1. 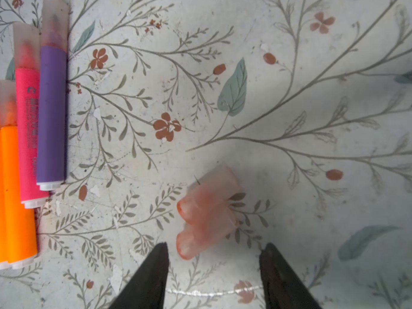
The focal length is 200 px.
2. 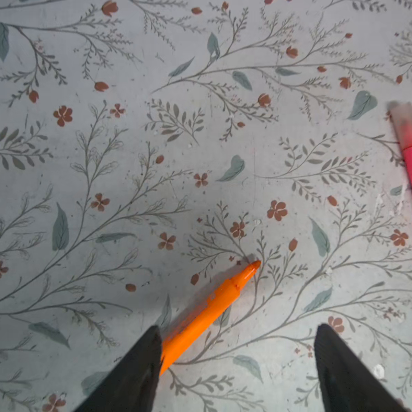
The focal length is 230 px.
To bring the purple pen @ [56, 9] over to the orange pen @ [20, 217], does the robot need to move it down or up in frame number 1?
down

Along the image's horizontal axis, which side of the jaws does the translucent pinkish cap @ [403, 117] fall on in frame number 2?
right

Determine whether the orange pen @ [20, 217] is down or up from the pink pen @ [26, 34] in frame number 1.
down

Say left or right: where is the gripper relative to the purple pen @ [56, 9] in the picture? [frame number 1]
right

